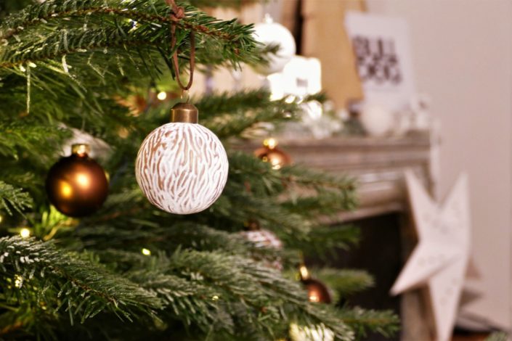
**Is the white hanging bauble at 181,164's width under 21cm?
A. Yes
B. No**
A

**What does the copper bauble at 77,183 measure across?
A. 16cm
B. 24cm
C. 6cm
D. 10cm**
C

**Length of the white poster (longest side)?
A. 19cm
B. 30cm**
B

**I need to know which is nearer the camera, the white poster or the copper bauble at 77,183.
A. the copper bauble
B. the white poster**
A

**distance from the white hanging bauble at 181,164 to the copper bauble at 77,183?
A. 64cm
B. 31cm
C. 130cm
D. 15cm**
D

